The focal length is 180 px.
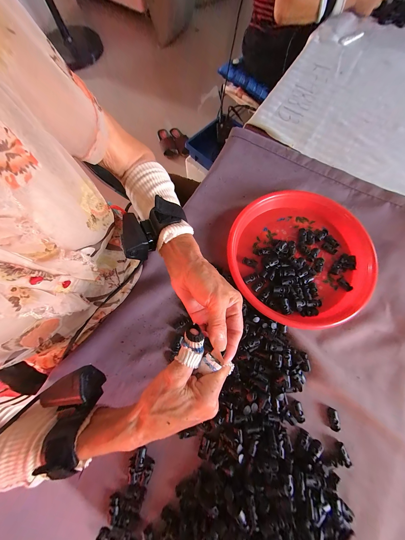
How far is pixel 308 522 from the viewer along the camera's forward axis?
0.231 metres

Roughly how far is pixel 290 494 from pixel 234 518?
3.00 inches

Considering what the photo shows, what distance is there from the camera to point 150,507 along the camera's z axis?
259 millimetres

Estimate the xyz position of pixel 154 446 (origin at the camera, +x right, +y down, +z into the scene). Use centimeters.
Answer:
(-7.2, 26.8, 28.2)

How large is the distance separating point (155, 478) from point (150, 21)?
230.6 centimetres

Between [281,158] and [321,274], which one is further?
[281,158]

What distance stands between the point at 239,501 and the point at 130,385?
0.206 metres

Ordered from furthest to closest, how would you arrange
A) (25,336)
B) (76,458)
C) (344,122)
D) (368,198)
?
1. (344,122)
2. (368,198)
3. (25,336)
4. (76,458)

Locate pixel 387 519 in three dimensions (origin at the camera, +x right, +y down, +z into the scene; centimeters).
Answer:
(25.5, 34.5, 25.6)

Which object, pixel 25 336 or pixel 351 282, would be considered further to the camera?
pixel 351 282

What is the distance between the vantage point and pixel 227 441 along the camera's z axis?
267 mm

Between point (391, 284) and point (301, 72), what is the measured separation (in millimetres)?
605

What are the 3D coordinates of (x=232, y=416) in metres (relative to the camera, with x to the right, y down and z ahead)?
(0.044, 0.214, 0.269)

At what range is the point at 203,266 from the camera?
21.4 centimetres

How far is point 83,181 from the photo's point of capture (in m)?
0.205

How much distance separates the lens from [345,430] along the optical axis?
0.278m

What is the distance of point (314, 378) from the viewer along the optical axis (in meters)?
0.296

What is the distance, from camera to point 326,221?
36.8 cm

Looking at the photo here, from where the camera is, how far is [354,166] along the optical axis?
1.350 ft

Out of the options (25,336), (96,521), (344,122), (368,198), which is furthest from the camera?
(344,122)

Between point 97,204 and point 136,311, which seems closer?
point 97,204

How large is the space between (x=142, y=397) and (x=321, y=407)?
285 millimetres

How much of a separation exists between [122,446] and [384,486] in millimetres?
372
